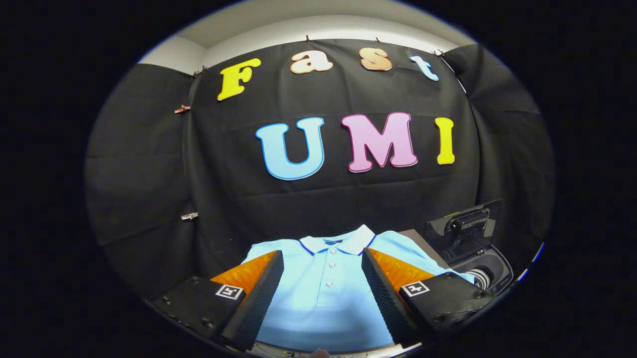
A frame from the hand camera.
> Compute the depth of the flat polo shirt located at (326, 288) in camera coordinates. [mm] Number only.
196
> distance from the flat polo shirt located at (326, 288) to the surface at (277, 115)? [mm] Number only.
779
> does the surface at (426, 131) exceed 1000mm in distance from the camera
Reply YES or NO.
NO
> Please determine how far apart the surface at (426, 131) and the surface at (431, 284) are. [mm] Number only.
887
